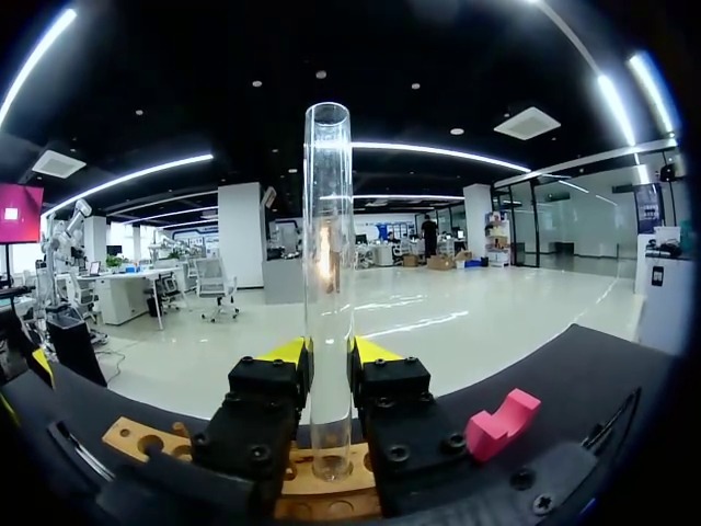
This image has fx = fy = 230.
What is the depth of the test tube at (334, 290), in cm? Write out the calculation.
Actual size ≈ 2.0 cm
Edges: (305, 290), (353, 290)
Apparent size = 353 − 305 = 48 px
Distance from the camera = focal length × actual size / apparent size = 230 × 2.0 / 48 = 9.6 cm
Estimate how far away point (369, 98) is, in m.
2.583
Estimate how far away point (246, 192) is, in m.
4.717
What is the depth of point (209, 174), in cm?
408.4
